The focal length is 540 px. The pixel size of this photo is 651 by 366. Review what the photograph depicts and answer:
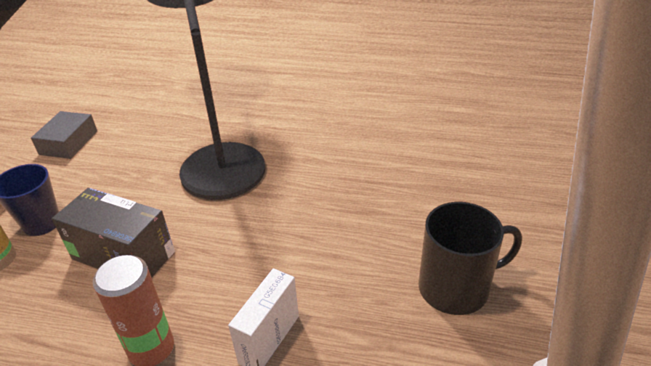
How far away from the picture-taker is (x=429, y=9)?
133.9 centimetres

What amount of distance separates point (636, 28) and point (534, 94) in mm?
870

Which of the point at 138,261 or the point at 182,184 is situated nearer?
the point at 138,261

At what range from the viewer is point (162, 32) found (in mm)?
1289

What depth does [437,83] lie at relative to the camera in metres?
1.06

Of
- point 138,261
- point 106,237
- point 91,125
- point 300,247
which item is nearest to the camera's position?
point 138,261

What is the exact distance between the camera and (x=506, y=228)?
0.63 meters

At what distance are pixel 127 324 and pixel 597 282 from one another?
1.455ft

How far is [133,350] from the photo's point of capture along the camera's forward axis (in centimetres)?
58.0

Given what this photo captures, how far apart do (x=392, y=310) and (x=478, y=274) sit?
0.12 metres

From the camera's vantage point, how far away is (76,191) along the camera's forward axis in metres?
0.85

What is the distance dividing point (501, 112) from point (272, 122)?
0.41m

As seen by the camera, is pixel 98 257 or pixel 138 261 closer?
pixel 138 261

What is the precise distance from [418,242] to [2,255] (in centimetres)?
55.6

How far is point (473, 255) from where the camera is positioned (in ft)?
1.90

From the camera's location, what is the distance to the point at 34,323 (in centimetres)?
65.7

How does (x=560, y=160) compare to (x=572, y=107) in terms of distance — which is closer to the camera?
(x=560, y=160)

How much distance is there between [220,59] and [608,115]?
1.03m

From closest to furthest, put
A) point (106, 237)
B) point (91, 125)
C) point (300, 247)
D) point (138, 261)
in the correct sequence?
1. point (138, 261)
2. point (106, 237)
3. point (300, 247)
4. point (91, 125)

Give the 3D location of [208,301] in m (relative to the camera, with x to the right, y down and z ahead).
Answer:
(-0.145, 0.147, 0.674)

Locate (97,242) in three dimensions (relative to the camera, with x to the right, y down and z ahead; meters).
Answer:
(-0.283, 0.074, 0.673)

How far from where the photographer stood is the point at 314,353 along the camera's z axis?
2.010 ft

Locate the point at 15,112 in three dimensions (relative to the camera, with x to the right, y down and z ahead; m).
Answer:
(-0.591, -0.134, 1.032)
